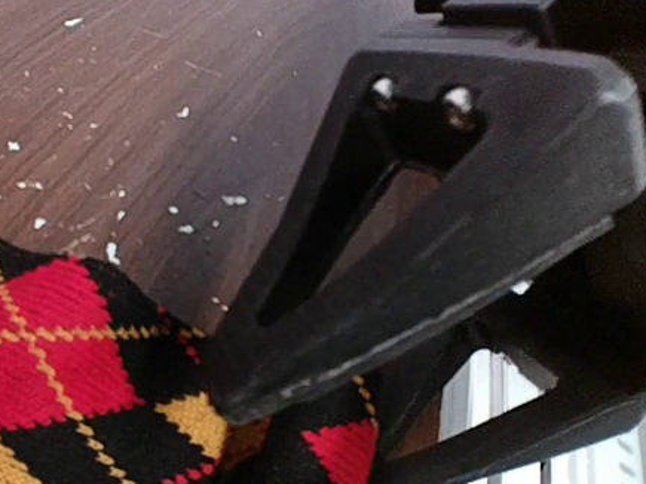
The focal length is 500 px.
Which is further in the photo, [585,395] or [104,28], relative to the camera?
[104,28]

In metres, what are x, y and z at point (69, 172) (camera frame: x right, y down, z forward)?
(-0.071, -0.021, 0.128)

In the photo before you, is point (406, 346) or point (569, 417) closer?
point (406, 346)

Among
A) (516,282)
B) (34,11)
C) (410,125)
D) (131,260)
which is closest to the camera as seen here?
(516,282)

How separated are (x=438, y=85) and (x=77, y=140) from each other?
0.354 ft

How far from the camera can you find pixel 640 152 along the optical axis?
5.9cm

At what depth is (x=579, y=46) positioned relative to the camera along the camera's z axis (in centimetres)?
7.6

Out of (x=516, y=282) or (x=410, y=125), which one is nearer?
(x=516, y=282)

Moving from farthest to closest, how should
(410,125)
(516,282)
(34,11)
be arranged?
1. (34,11)
2. (410,125)
3. (516,282)

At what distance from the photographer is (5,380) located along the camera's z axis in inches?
3.12

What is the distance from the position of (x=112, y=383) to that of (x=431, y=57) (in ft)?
0.287

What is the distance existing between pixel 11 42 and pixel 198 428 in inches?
5.82

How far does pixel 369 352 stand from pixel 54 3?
18.9 centimetres

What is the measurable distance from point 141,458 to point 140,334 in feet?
0.089

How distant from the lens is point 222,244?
14.3cm

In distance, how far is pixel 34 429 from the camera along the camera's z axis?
0.255 ft

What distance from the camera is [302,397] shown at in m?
0.077

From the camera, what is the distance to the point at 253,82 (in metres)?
0.202

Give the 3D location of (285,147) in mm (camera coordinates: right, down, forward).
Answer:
(-14, -36, 186)

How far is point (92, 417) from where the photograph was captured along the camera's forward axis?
0.085 metres

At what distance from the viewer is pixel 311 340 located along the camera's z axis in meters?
0.074

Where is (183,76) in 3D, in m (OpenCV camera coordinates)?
(-0.052, -0.064, 0.180)

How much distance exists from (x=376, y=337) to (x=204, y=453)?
49 mm
